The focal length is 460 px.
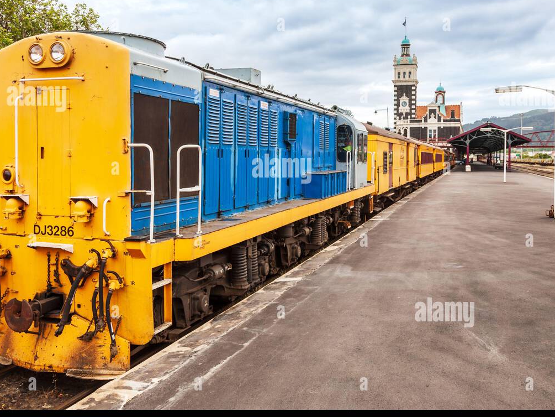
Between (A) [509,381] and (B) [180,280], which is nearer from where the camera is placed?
(A) [509,381]

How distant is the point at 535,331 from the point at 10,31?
19.4m

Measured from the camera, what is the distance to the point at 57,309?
5.06 meters

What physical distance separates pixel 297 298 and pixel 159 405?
352cm

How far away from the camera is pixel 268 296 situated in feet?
24.7

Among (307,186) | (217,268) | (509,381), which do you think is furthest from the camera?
(307,186)

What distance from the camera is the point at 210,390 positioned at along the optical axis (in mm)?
4365

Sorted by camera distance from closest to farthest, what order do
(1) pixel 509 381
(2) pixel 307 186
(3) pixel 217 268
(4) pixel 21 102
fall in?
1. (1) pixel 509 381
2. (4) pixel 21 102
3. (3) pixel 217 268
4. (2) pixel 307 186

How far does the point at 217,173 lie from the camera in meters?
7.25

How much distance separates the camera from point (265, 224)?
775 centimetres

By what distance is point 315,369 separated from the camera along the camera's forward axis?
15.7 feet

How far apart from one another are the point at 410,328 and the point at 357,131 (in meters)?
9.41

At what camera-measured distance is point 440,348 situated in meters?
5.30

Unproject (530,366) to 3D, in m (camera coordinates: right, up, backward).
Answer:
(2.65, -1.65, -4.83)

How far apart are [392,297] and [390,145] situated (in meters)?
15.9

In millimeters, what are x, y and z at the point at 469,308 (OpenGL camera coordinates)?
(2815, -1461, -6753)

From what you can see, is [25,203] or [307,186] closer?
[25,203]

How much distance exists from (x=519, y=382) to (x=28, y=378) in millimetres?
5305

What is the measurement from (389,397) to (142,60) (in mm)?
4410

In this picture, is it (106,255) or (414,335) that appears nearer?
(106,255)

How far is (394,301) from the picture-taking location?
23.4 ft

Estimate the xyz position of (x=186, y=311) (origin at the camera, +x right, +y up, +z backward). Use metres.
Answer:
(-1.18, -1.33, -5.98)

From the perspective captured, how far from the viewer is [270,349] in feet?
17.4
